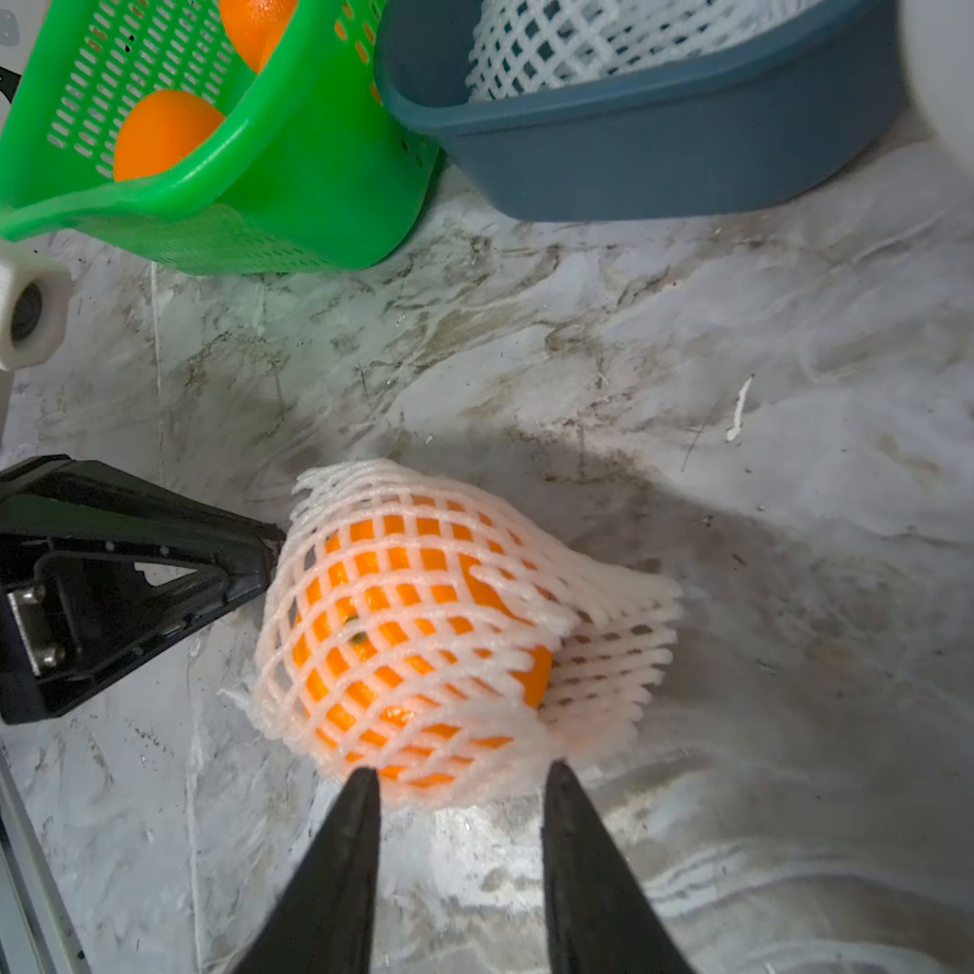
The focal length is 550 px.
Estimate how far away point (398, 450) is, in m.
0.23
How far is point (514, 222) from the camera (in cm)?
22.3
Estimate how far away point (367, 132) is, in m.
0.20
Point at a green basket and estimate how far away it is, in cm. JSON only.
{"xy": [301, 191], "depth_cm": 20.2}
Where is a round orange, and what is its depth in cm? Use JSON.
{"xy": [171, 119], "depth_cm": 27.8}
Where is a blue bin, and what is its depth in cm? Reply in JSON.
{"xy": [717, 133], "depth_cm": 14.2}
